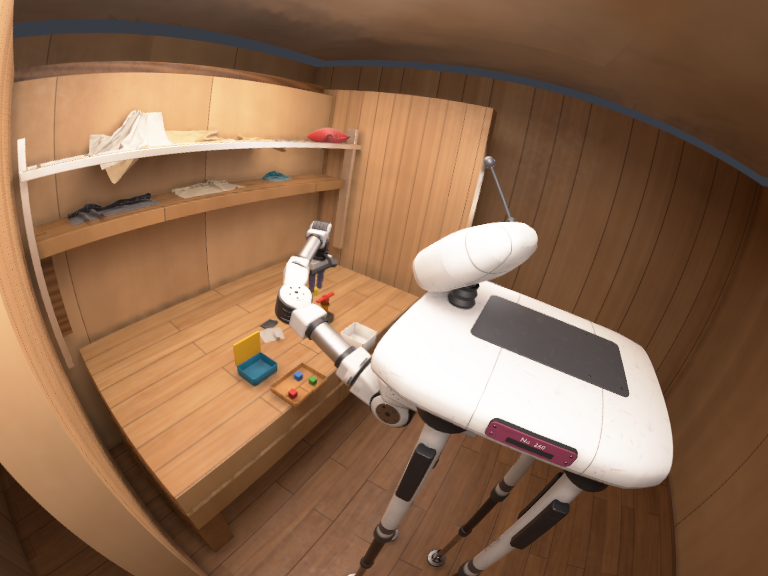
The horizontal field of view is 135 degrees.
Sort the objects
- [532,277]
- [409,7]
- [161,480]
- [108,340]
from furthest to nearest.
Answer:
[532,277] > [409,7] > [108,340] > [161,480]

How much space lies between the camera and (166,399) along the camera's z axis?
1005mm

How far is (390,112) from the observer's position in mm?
1910

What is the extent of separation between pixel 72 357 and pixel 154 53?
208.1cm

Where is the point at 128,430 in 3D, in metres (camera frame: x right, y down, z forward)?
(-0.900, 0.502, 0.827)

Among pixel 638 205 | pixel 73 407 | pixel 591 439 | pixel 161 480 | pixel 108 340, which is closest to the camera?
pixel 591 439

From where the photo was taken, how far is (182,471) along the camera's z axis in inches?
30.60

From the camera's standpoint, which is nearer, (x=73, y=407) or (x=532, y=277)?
(x=73, y=407)

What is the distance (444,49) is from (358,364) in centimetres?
244.2

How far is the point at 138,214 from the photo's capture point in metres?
1.005

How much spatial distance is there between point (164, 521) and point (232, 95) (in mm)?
2247

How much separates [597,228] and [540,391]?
2466 millimetres

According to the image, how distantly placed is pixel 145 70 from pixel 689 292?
3961mm

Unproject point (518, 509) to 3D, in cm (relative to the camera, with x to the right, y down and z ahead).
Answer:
(80.0, 131.7, 152.0)

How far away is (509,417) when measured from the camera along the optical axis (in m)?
0.375

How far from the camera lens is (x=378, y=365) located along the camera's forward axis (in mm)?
462

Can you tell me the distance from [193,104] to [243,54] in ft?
4.927

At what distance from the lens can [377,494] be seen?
156.2 cm

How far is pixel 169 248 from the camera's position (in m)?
1.441

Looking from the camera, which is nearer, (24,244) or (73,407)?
(73,407)

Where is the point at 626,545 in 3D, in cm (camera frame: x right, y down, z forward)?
(152.5, 161.9, 118.5)

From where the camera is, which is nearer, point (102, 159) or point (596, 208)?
point (102, 159)

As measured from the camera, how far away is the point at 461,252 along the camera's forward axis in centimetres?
46.5
